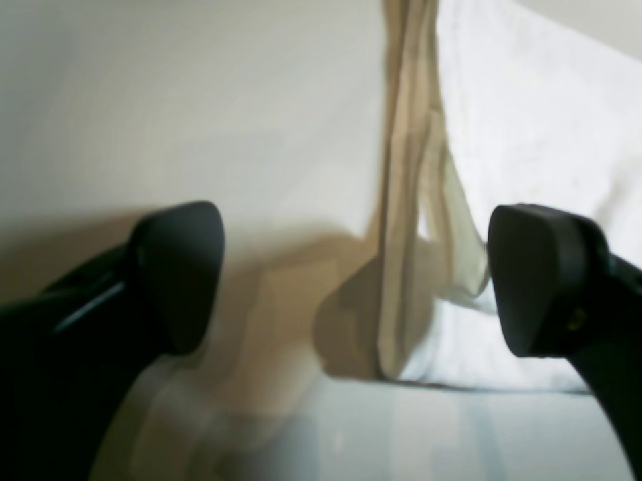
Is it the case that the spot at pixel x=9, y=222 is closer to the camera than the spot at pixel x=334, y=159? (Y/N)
Y
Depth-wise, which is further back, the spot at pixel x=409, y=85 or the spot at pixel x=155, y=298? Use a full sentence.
For the spot at pixel x=409, y=85 versus the spot at pixel x=155, y=298, the deeper object is the spot at pixel x=409, y=85.
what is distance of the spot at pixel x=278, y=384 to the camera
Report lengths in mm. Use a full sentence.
The distance between the camera and the spot at pixel x=278, y=384 comes out to 125 millimeters.
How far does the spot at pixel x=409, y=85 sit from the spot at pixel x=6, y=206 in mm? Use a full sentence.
The actual distance between the spot at pixel x=6, y=206 and the spot at pixel x=409, y=85 is close to 149 millimeters.
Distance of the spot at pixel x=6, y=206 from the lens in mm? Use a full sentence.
The range from the camera to the spot at pixel x=6, y=206 is 114 millimeters.
